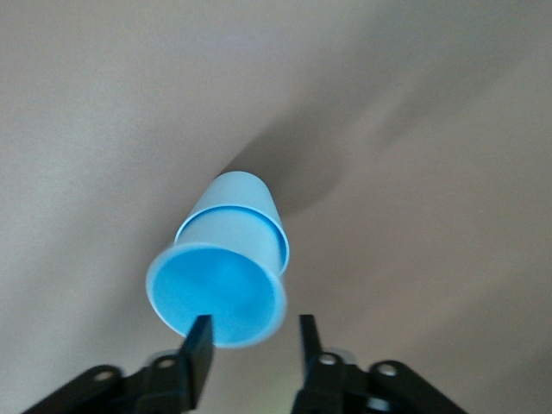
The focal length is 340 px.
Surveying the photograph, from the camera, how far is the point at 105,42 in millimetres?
226

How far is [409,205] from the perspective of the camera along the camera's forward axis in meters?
0.300

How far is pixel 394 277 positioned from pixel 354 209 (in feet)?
0.310

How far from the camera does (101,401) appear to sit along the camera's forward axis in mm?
100

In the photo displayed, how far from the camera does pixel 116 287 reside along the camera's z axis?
0.323 meters

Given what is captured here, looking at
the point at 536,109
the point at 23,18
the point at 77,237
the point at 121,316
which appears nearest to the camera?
the point at 23,18

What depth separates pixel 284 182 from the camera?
0.284m

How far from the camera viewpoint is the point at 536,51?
243 millimetres

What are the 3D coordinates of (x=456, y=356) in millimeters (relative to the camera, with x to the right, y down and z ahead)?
(214, 178, 397)

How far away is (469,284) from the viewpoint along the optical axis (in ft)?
1.140

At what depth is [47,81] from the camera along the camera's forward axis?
0.235 m

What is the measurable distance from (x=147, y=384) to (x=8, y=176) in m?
0.254

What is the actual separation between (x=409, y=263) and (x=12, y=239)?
14.56 inches

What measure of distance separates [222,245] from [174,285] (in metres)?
0.048

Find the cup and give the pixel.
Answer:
(231, 260)

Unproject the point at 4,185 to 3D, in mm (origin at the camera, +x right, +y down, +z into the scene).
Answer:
(-223, -18, 270)

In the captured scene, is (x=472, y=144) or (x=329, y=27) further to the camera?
(x=472, y=144)

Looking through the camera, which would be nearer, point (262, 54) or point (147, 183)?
point (262, 54)
